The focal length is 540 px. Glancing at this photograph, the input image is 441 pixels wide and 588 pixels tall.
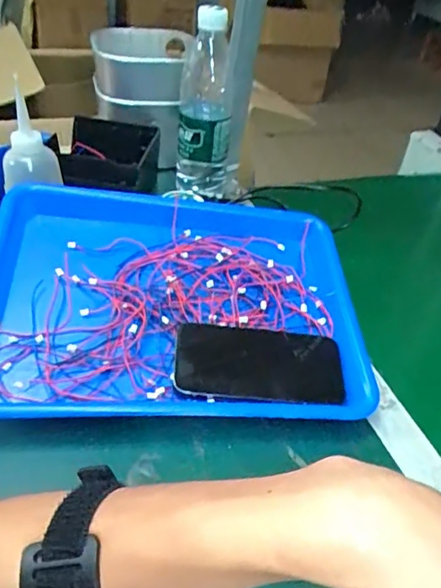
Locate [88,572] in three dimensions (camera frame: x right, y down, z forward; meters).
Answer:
(-0.055, 0.117, 0.229)

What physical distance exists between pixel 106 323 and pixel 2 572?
0.255 m

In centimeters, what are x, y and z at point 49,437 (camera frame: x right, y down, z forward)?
(-12.8, 10.7, 40.8)

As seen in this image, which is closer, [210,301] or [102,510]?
[102,510]

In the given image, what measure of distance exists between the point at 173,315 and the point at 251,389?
0.103 metres

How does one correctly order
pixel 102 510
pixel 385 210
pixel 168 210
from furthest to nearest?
1. pixel 385 210
2. pixel 168 210
3. pixel 102 510

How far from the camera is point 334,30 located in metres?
2.612

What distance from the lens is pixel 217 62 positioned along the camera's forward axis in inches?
24.14

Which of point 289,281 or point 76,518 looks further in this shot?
point 289,281

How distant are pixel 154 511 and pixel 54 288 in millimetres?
313

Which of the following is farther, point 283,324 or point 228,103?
point 228,103

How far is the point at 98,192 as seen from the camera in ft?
1.785

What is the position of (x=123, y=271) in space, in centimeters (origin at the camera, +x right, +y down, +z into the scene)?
(-9.3, -2.1, 51.6)

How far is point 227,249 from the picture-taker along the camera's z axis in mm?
551

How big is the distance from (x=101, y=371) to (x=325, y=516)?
28.4 centimetres

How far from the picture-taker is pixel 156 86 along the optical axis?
2.310 feet

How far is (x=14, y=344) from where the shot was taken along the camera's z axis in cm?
44.4

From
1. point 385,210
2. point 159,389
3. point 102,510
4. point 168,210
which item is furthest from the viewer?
point 385,210

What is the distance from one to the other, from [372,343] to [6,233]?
29.99 inches

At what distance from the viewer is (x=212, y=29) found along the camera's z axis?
1.841 ft

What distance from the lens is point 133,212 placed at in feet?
1.831

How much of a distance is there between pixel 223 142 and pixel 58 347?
32.4 centimetres

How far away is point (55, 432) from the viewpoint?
406 mm
